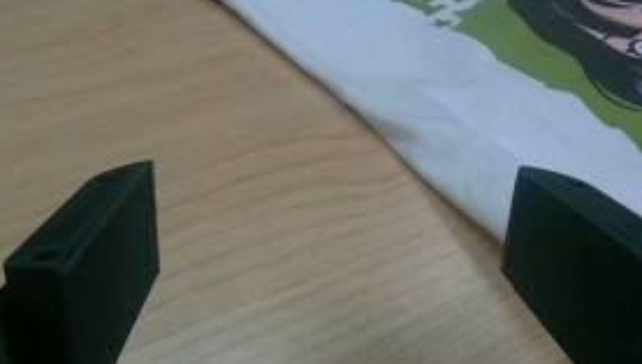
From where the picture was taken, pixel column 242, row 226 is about 16.4 centimeters away.
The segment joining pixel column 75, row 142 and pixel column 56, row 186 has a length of 2.5 centimeters.
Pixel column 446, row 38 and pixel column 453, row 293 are 13.5 centimeters apart.
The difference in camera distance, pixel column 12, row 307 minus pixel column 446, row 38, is -17.2 centimeters.
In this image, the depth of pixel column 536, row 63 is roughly 21.8 centimeters.
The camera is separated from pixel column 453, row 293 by 14.5 centimeters.
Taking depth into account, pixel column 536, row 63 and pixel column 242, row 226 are 14.4 centimeters apart.
